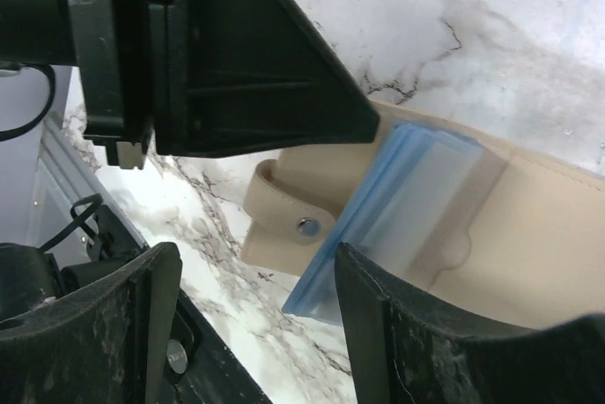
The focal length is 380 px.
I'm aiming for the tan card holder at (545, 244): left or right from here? right
